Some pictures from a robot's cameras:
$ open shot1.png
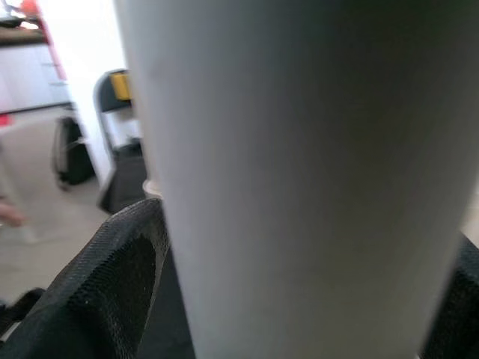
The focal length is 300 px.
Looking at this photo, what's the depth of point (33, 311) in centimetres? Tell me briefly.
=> Looks like 5.5 centimeters.
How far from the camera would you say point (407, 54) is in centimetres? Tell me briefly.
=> 3.7 centimeters, roughly.
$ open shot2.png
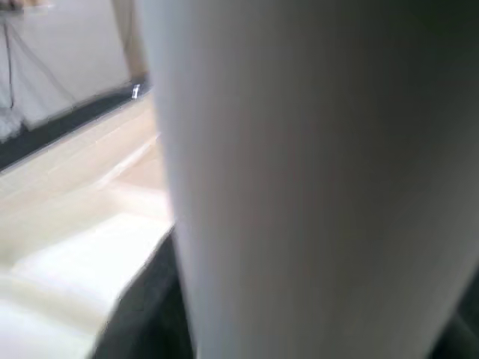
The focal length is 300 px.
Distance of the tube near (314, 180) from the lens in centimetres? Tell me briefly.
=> Roughly 4.5 centimeters from the viewpoint.
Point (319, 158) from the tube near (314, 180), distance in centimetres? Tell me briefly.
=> 0.3 centimeters or so.
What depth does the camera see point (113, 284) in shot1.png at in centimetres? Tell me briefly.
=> Its depth is about 6.1 centimeters.
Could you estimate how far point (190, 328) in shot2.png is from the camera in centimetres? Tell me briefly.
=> Approximately 6.5 centimeters.
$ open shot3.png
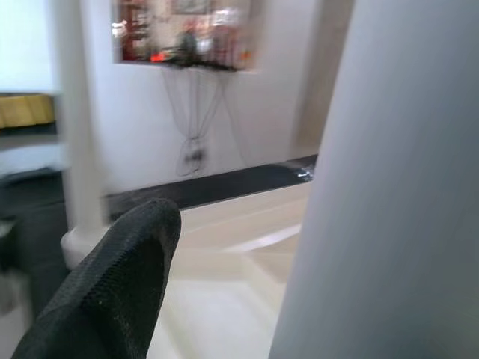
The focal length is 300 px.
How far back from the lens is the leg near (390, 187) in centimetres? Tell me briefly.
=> Close to 5.5 centimeters.
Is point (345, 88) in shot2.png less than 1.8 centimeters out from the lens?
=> No
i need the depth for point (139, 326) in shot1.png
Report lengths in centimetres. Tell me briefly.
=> Its depth is about 7.0 centimeters.
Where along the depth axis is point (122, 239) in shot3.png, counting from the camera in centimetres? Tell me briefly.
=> Estimated at 7.3 centimeters.
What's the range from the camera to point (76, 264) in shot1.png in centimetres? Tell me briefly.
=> The camera is 6.2 centimeters from point (76, 264) in shot1.png.
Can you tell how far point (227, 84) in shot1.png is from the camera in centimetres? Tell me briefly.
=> About 4.3 centimeters from the camera.
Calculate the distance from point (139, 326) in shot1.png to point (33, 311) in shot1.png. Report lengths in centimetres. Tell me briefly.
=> 2.3 centimeters or so.
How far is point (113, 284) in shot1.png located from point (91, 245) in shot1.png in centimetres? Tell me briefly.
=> Somewhere around 1.1 centimeters.
